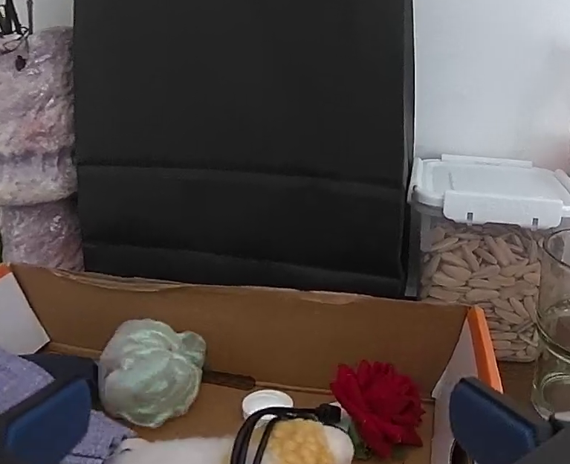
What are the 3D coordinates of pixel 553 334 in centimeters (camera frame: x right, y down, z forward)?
(15.9, 6.0, 29.7)

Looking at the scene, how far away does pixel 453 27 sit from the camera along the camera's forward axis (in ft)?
1.34

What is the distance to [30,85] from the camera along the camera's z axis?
406mm

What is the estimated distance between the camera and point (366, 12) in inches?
12.30

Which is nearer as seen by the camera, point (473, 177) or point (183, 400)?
point (183, 400)

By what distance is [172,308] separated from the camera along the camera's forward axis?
1.150 feet

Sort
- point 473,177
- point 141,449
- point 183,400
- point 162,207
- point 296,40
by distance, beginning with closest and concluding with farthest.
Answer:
point 141,449, point 183,400, point 296,40, point 473,177, point 162,207

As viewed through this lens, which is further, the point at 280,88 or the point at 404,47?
the point at 280,88

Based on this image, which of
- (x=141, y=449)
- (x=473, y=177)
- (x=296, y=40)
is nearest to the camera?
(x=141, y=449)

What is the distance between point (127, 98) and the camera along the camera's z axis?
0.39 meters

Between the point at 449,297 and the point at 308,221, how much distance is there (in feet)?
0.36

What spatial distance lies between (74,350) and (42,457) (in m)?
0.30

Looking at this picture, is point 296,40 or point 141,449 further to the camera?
point 296,40

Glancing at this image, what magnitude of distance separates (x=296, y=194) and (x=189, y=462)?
204 millimetres

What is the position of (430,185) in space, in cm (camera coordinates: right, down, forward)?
(9.5, -3.1, 35.4)

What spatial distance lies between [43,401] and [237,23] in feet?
0.99

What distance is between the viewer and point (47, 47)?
404 mm

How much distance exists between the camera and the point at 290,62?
34.3cm

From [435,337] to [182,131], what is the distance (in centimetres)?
22.0

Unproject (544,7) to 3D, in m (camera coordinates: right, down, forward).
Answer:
(0.206, -0.179, 0.379)

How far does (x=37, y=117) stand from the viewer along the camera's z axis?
1.364 ft

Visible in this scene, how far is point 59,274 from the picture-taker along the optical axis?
1.203 feet

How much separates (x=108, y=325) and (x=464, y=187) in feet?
0.85
